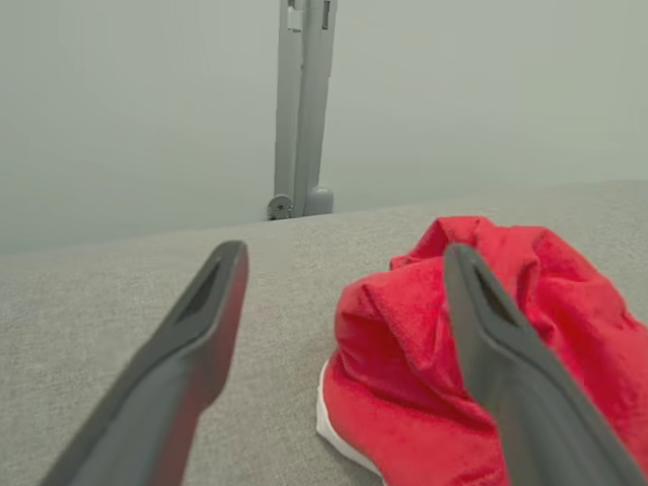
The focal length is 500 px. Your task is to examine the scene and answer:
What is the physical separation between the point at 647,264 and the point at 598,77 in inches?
21.95

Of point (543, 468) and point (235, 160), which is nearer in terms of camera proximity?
point (543, 468)

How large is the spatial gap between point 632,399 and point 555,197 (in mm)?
374

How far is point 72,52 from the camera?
1.734ft

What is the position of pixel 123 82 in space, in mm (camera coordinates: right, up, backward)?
(-232, 186, -564)

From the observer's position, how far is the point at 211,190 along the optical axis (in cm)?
67.7

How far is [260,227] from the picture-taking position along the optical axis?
40.8 centimetres

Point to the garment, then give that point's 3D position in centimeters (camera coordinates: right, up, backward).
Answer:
[644,397], at (11.8, -5.7, -18.1)

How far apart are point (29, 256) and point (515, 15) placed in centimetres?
69.8

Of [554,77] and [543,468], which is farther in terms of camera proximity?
[554,77]

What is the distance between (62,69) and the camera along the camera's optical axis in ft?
1.75

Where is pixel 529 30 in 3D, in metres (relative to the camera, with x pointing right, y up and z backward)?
(0.309, 0.319, -0.731)

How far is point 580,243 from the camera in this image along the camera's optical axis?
0.42 meters

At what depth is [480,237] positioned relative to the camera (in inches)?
8.49

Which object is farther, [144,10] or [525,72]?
[525,72]

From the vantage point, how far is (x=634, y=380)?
0.18m

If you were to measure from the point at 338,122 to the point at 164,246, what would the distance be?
395mm

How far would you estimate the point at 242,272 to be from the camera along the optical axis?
0.331 ft
